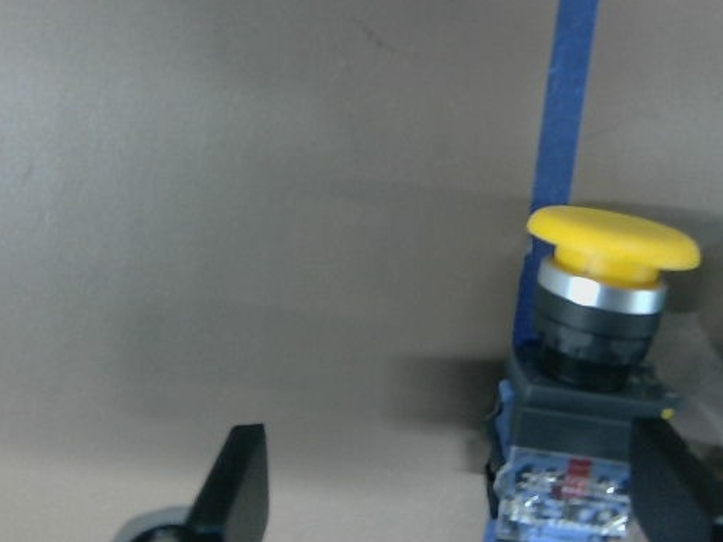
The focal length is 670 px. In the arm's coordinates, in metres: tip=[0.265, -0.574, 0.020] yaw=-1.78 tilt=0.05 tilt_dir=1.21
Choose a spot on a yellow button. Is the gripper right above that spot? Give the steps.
Yellow button: pixel (614, 248)
Where the gripper would land: (441, 401)
Offset right in the image ≈ 0.038 m
Offset up in the image ≈ 0.049 m
Image right, in the arm's axes = (cos(yaw), sin(yaw)) = (cos(-1.78), sin(-1.78)) = (-0.208, -0.978)
Image up, in the arm's axes = (-sin(yaw), cos(yaw)) = (0.978, -0.208)
Move = offset right × image right + offset up × image up = 0.038 × (-0.208, -0.978) + 0.049 × (0.978, -0.208) = (0.040, -0.047) m
Target = tip + move = (0.265, -0.574) + (0.040, -0.047) = (0.305, -0.621) m
Distance to move = √(0.040² + (-0.047)²) = 0.062 m
Lined up (within 0.02 m)? 0.062 ≥ 0.02, so no
